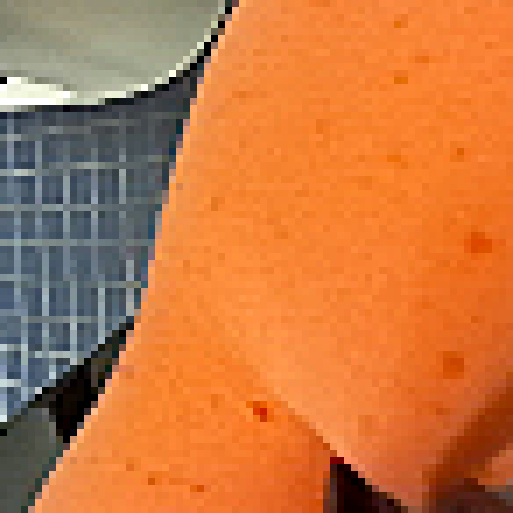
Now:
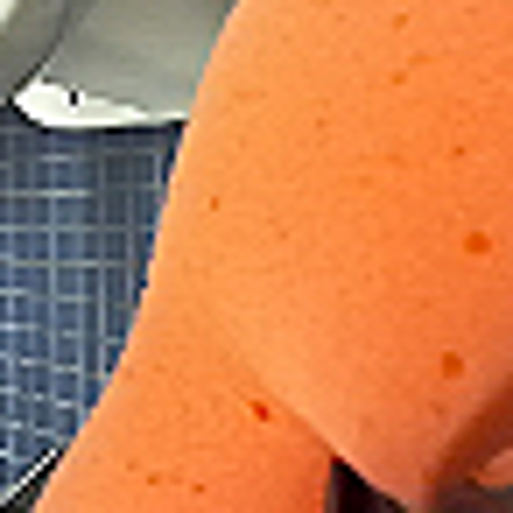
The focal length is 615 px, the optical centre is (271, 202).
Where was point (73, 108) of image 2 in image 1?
[3, 88]
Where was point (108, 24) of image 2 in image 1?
[30, 4]
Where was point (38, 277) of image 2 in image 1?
out of view
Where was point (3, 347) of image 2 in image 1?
out of view
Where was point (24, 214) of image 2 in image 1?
out of view
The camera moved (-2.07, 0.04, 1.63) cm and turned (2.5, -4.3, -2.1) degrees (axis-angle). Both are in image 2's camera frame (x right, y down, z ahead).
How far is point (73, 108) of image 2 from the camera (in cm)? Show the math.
In image 1: (3, 88)
Lens distortion: small
Without the rotation = (3, 88) rotated by (-2.5, 4.3, 2.1) degrees = (62, 110)
Parallax in x = 62 - 73 = -11 px
Pixels from centre = 62 - 271 = -209 px
Depth = (focal length * move right - pixels from centre * move ahead) / parallax = (615 * (-2.07) - (-209) * 1.63) / (-11) = (-1273.05 - (-340.67)) / (-11) = -932.38 / (-11) = 84.8 cm
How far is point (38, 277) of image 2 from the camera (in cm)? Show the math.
In image 1: out of view, so can't triangulate
Depth by eye ≈ 92.0 cm
